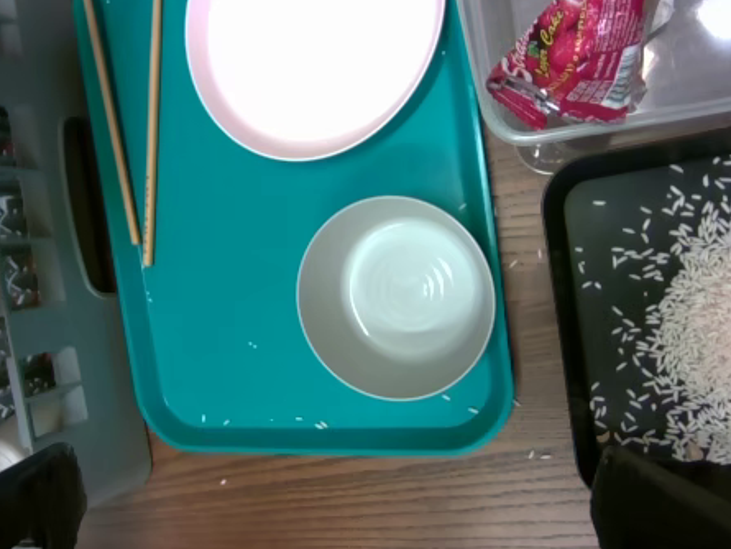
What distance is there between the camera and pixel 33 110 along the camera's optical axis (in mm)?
394

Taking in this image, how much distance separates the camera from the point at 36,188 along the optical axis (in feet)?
1.287

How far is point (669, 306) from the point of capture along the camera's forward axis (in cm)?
30.0

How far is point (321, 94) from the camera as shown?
0.359 m

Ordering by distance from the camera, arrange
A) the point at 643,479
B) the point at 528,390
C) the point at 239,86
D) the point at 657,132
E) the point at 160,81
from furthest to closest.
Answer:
the point at 160,81 > the point at 239,86 > the point at 528,390 > the point at 657,132 > the point at 643,479

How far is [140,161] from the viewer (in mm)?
423

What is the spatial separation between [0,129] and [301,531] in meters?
0.377

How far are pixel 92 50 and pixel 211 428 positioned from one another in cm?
31.9

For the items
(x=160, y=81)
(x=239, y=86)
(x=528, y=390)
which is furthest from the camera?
(x=160, y=81)

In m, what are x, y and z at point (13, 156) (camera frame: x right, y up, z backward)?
(-0.262, 0.088, -0.381)

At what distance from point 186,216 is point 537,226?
0.260 metres

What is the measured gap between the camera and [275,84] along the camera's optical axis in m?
0.368

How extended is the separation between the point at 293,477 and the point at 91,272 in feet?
0.762

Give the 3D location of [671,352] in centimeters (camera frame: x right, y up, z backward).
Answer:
(16.8, -4.3, -30.2)

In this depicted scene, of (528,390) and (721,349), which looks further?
(528,390)

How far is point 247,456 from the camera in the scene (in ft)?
1.372

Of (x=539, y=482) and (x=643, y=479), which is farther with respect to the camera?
(x=539, y=482)

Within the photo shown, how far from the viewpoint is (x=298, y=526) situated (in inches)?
16.03

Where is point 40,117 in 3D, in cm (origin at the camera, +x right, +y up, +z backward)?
(-25.3, 12.2, -39.9)

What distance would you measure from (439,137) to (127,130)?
25.8 centimetres

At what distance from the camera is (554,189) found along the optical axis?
31.4cm

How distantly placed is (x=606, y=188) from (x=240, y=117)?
242 millimetres

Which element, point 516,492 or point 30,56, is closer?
point 516,492
